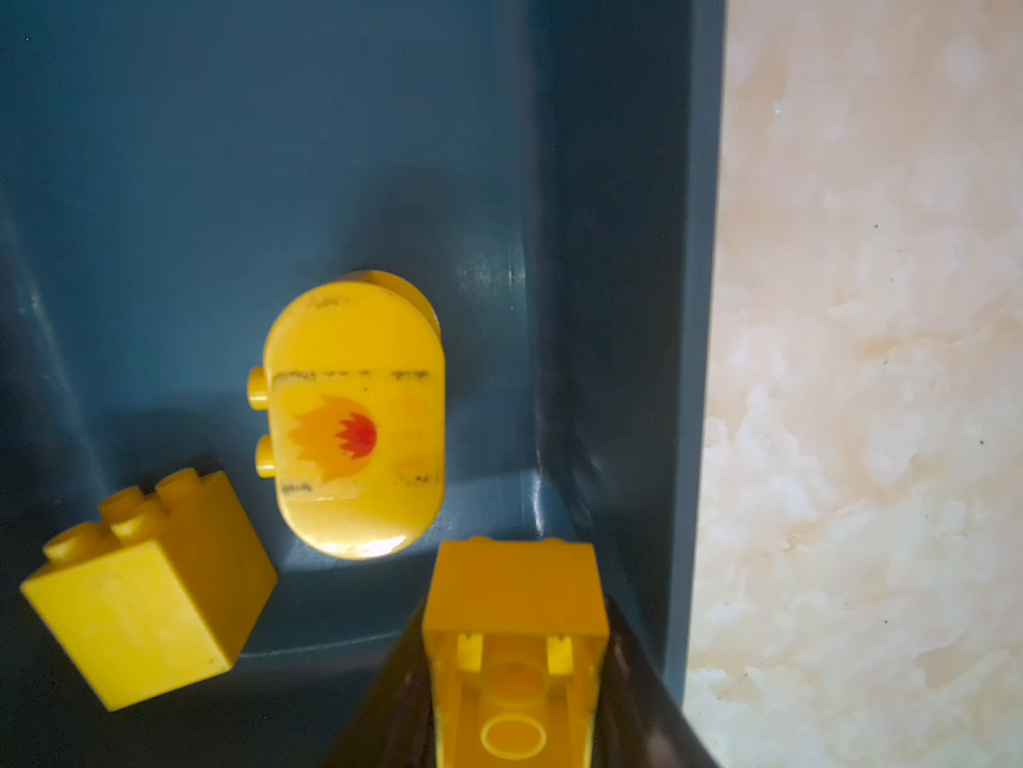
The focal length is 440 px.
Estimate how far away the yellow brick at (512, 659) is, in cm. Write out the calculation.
Physical size ~ 3.0 cm
Opposite edges: (428, 659), (603, 659)
Apparent size = 603 - 428 = 175 px
Depth = focal length * physical size / apparent size = 440 * 3.0 / 175 = 7.5 cm
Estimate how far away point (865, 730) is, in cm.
21.6
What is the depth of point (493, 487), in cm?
14.7
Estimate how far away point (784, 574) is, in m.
0.181
